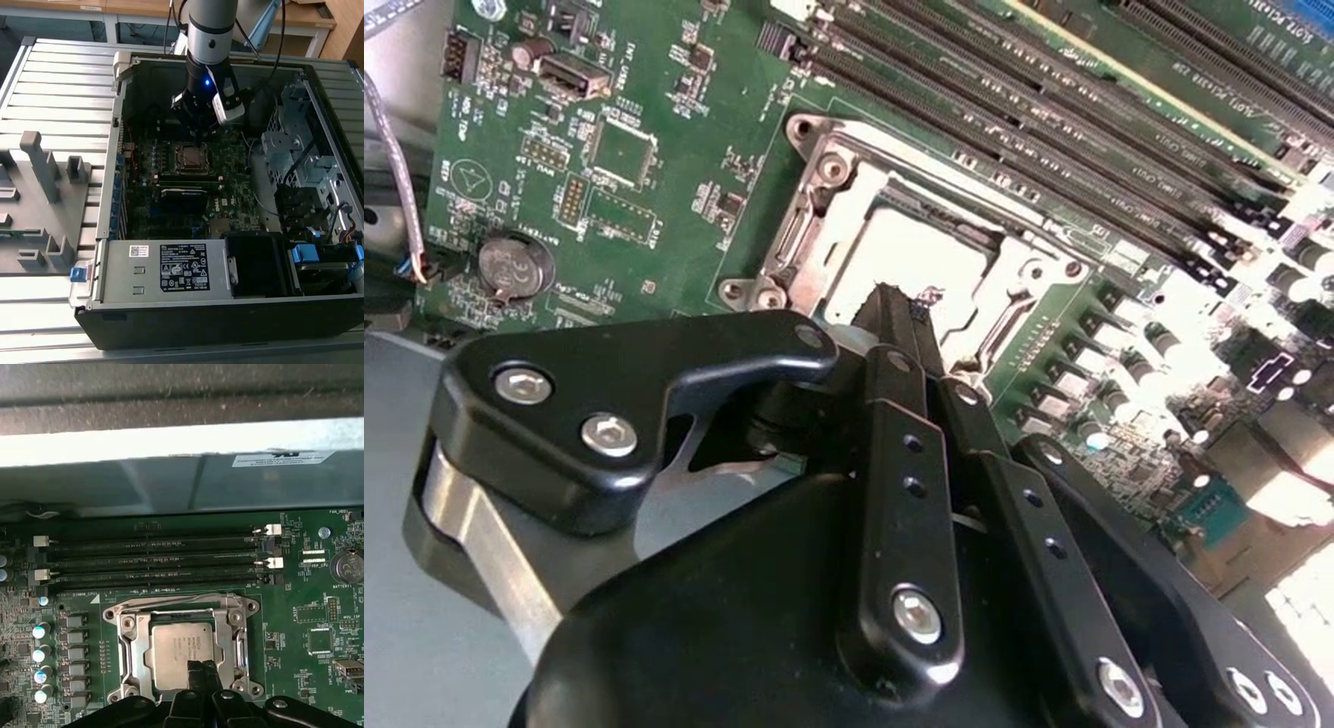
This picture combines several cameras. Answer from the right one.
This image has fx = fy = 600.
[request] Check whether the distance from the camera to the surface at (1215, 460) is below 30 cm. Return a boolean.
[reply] true
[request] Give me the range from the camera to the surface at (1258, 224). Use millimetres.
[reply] 169 mm
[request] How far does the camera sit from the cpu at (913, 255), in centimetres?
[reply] 18 cm
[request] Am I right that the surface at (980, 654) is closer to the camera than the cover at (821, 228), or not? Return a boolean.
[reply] true
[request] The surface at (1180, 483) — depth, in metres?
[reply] 0.24 m
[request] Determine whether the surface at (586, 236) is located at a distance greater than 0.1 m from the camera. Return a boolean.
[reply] true
